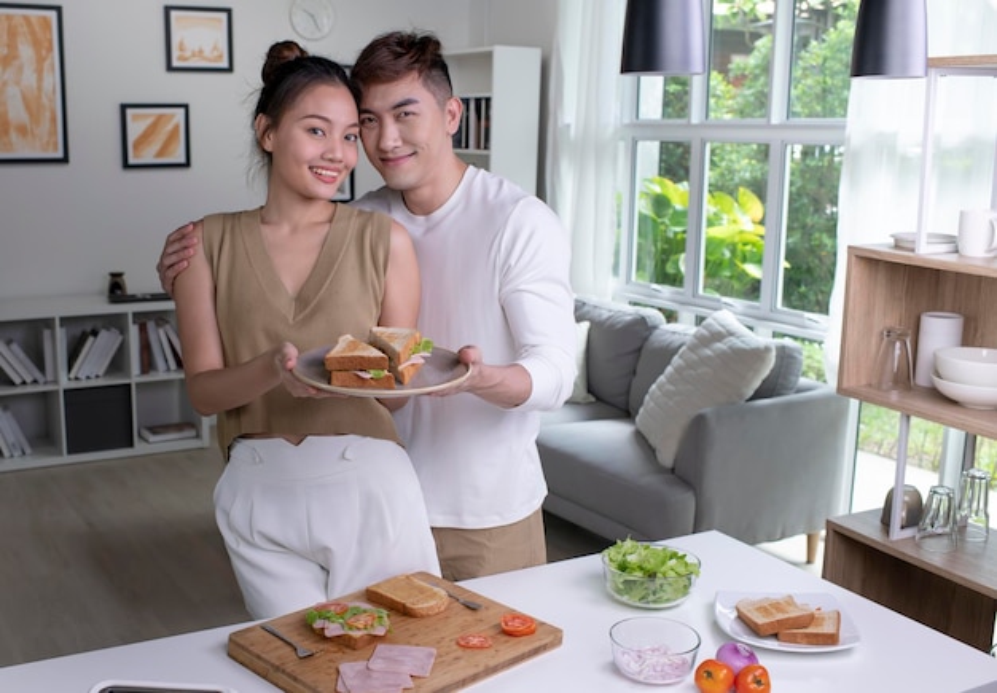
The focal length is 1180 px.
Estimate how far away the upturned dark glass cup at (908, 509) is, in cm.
304.9
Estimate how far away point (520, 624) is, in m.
1.67
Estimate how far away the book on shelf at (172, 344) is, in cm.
557.4
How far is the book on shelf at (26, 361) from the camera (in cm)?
531.2
